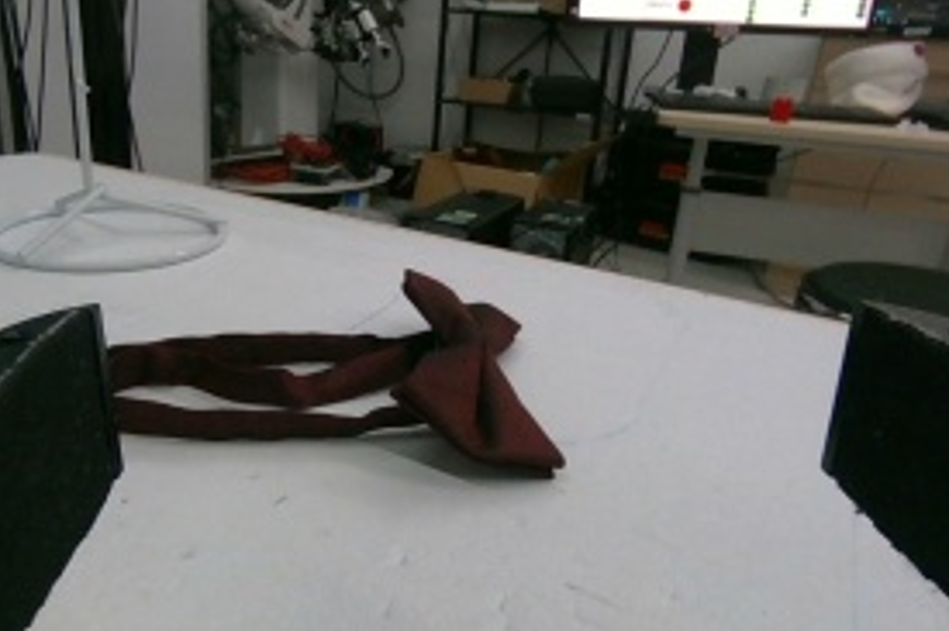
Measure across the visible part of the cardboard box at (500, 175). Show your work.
Physical span ≈ 61.5 cm
Opposite edges: (418, 178), (584, 173)
Span in the image = √((584 - 418)² + (178 - 173)²) = 166 px
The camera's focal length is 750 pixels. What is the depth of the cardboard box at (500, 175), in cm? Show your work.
Depth = focal length · physical span / span in the image = 750 · 61.5 / 166 = 277.9 cm
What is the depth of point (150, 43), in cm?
220.4
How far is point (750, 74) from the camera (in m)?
2.855
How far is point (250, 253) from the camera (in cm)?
44.0
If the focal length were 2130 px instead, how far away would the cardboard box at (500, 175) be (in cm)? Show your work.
Depth = focal length · physical span / span in the image = 2130 · 61.5 / 166 = 789.1 cm
